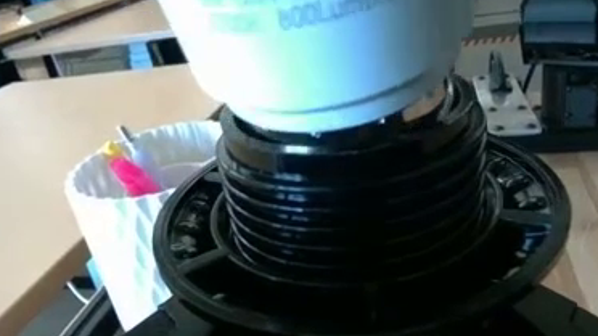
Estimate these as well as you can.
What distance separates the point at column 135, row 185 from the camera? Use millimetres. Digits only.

299

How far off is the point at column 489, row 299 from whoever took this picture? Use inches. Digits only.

2.6

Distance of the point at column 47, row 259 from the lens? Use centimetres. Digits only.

51.7

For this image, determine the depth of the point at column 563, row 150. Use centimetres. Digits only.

49.9

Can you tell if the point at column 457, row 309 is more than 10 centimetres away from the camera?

No.

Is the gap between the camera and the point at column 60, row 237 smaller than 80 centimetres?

Yes.

